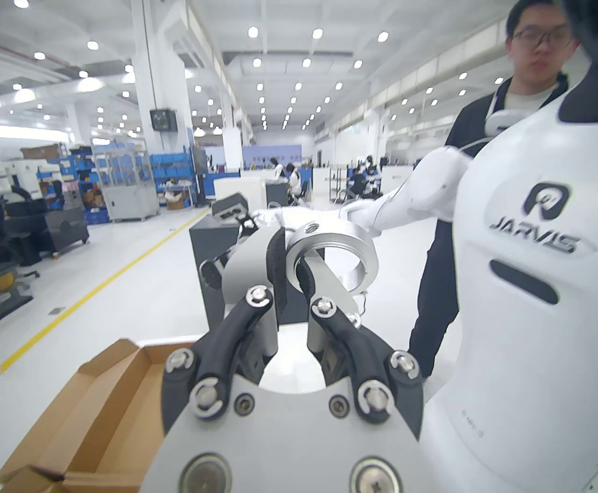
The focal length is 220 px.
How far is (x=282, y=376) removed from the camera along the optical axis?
1.882 ft

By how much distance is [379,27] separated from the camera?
5.317 meters

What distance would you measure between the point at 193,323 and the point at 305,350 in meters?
1.547

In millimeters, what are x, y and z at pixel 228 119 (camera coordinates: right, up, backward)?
(-2034, 4215, -7120)

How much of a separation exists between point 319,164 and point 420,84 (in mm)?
3894

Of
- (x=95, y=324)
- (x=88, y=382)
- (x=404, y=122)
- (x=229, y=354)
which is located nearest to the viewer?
(x=229, y=354)

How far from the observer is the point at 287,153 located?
725.9cm

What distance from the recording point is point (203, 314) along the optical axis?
79.05 inches

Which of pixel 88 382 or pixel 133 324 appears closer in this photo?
pixel 88 382

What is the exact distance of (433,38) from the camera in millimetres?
5477

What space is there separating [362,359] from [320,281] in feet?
0.145

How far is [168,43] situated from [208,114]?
2.509 metres

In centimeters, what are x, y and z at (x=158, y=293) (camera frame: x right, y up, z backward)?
(-141.9, -46.5, -234.1)

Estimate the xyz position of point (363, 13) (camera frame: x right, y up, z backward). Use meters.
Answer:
(1.734, 5.729, -4.996)

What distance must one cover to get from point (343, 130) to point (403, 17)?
3249 millimetres

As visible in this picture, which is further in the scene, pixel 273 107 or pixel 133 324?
pixel 273 107

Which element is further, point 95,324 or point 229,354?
point 95,324

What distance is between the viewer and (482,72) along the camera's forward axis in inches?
209.48

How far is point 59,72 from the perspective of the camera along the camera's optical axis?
5.417 metres

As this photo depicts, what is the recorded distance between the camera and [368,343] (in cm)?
7.6

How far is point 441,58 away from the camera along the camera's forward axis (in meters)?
5.863

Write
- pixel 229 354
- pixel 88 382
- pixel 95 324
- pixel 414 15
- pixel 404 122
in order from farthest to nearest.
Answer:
pixel 404 122
pixel 414 15
pixel 95 324
pixel 88 382
pixel 229 354

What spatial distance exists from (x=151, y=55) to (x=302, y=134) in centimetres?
477.7
